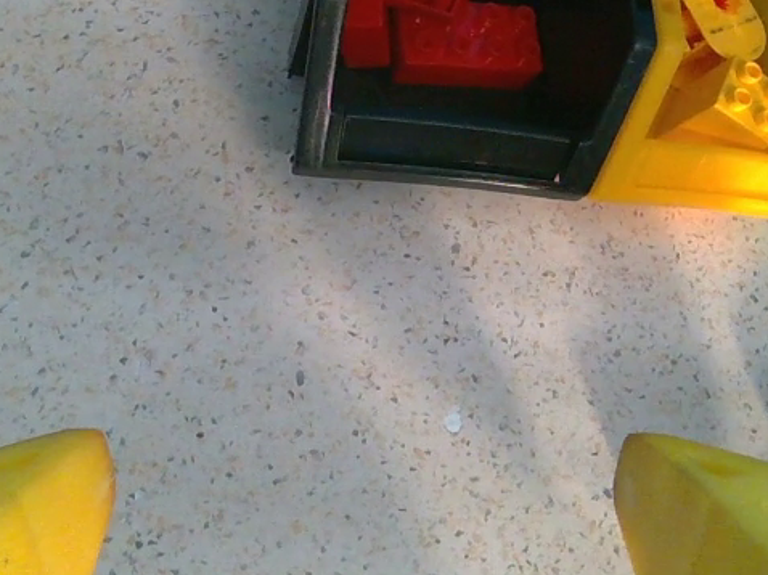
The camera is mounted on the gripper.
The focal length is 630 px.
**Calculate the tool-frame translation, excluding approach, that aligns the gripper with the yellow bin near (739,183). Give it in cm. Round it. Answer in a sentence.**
It's 16 centimetres to the right and 3 centimetres down in the gripper's frame.

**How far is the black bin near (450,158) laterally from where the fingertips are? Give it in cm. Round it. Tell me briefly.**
Should be 3 centimetres to the right.

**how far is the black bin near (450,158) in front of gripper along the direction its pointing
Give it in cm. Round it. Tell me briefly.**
Estimated 16 centimetres.

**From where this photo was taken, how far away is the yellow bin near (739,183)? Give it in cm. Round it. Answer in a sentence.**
The depth is 26 centimetres.

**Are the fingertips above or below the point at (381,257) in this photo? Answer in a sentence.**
The fingertips appear below the point at (381,257) in the photo.

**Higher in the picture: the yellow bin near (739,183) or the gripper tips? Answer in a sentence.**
The yellow bin near (739,183) is higher in the picture.

